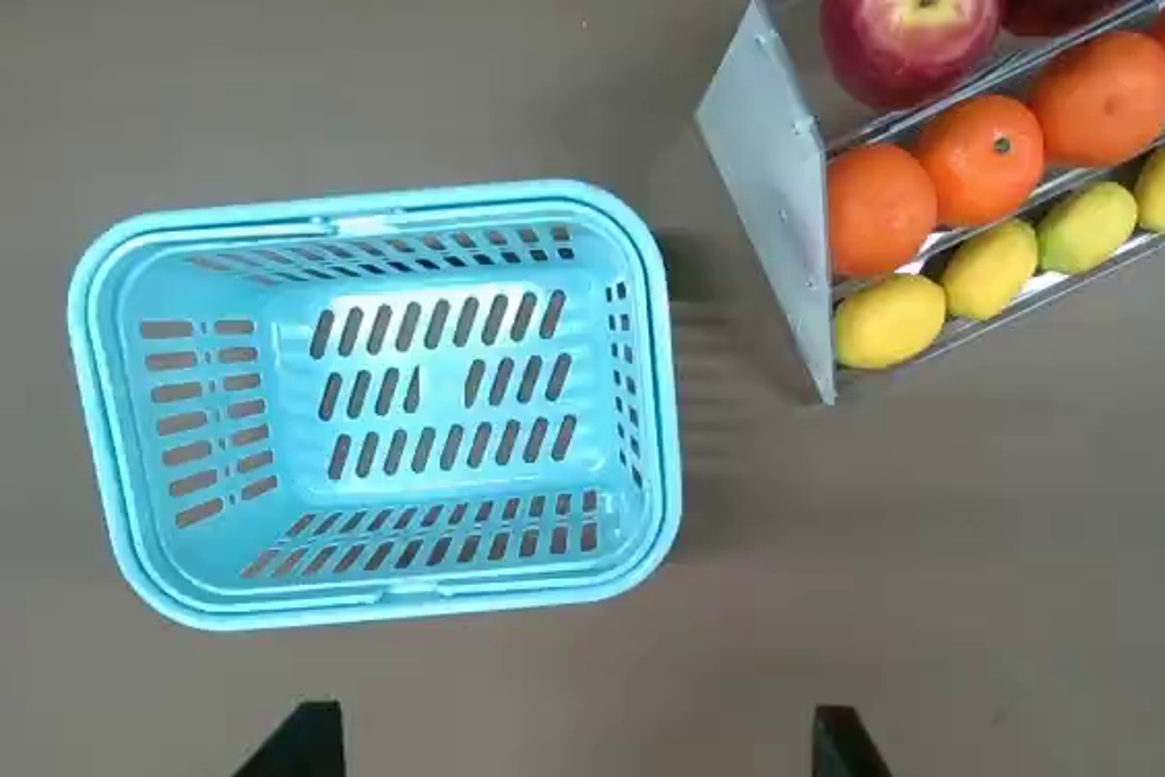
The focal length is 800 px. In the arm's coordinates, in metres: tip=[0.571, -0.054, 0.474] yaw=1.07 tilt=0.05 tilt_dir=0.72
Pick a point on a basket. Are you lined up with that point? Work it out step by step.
Basket: pixel (374, 209)
Where the gripper would land: (597, 436)
Gap right in the image ≈ -0.115 m
Gap up in the image ≈ 0.143 m
Image right, in the arm's axes = (cos(yaw), sin(yaw)) = (cos(1.07), sin(1.07)) = (0.480, 0.877)
Image up, in the arm's axes = (-sin(yaw), cos(yaw)) = (-0.877, 0.480)
Move = gap right × image right + gap up × image up = -0.115 × (0.480, 0.877) + 0.143 × (-0.877, 0.480) = (-0.181, -0.032) m
Goal = tip + move = (0.571, -0.054) + (-0.181, -0.032) = (0.390, -0.086) m
Distance to move = √((-0.181)² + (-0.032)²) = 0.184 m
Lined up (within 0.02 m)? 0.184 ≥ 0.02, so no
